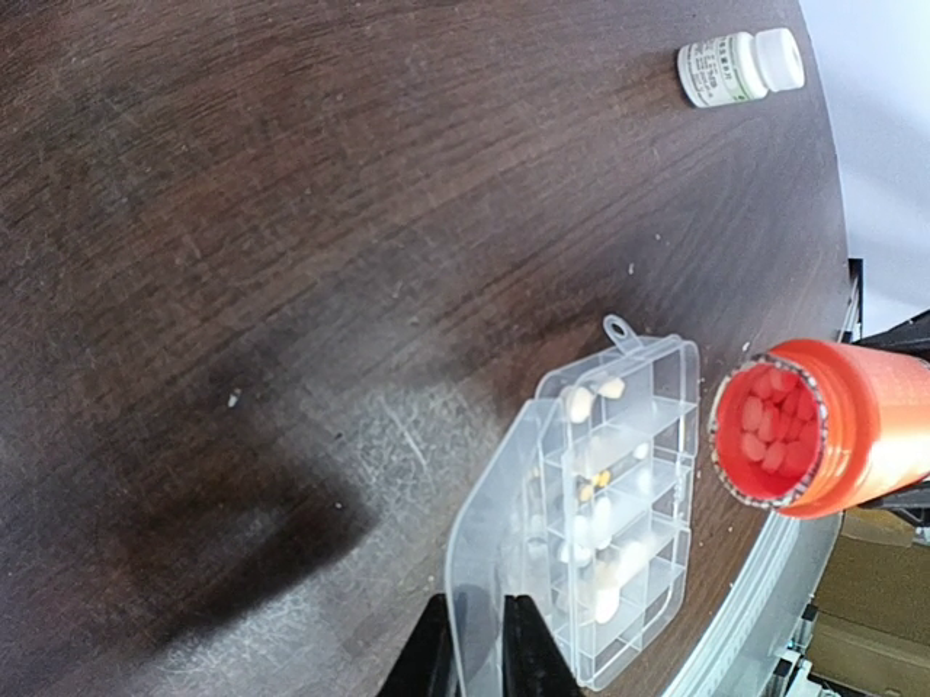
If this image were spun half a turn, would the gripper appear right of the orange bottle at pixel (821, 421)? yes
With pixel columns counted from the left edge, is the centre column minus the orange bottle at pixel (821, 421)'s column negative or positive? negative
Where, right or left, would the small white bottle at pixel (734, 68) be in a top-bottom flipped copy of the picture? right
